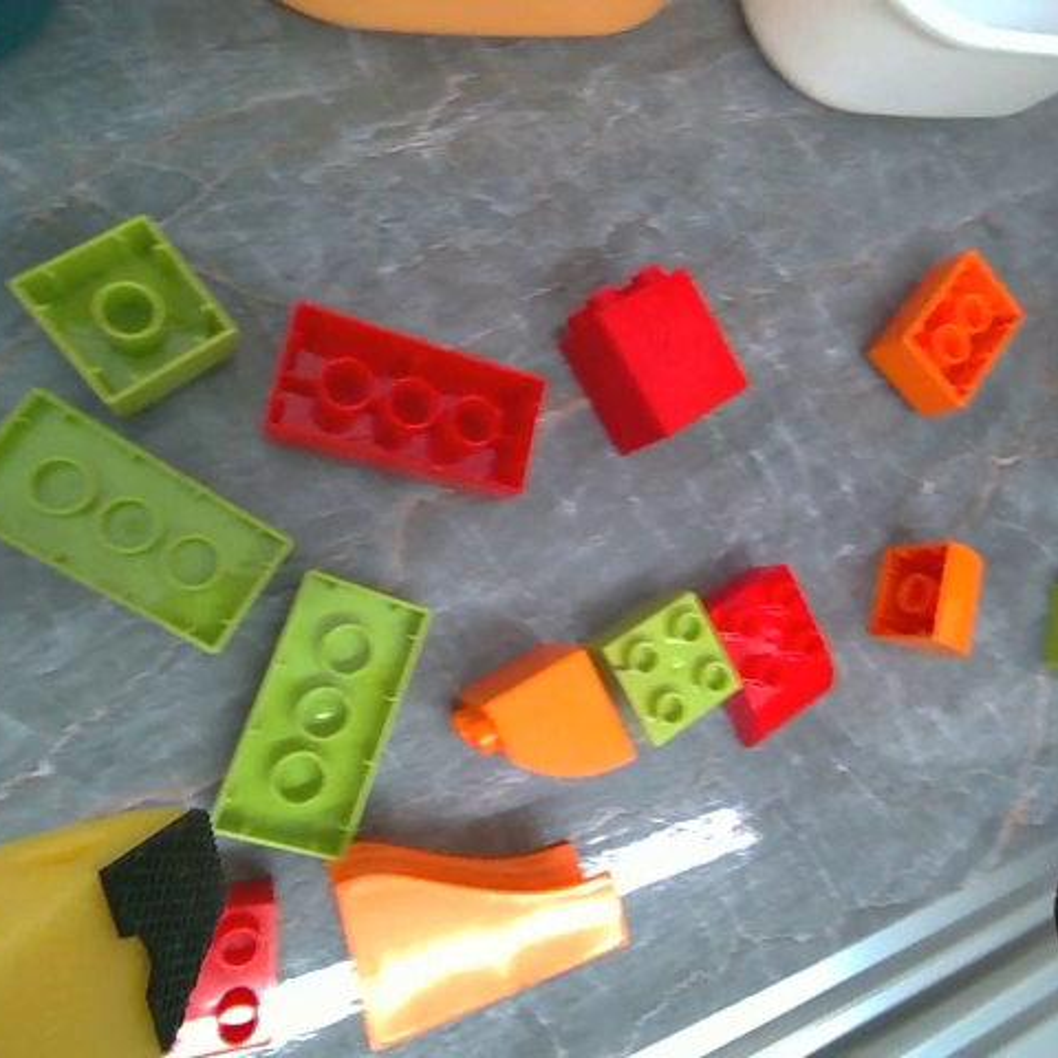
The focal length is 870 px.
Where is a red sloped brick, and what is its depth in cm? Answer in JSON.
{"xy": [772, 651], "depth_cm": 25.5}
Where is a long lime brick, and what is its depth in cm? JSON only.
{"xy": [115, 519], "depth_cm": 19.6}
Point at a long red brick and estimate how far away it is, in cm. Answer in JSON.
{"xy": [404, 402], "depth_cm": 21.9}
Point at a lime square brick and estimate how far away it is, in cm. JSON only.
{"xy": [673, 666], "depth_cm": 24.0}
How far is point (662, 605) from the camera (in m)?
0.247
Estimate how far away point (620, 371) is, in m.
0.234
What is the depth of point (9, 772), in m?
0.192
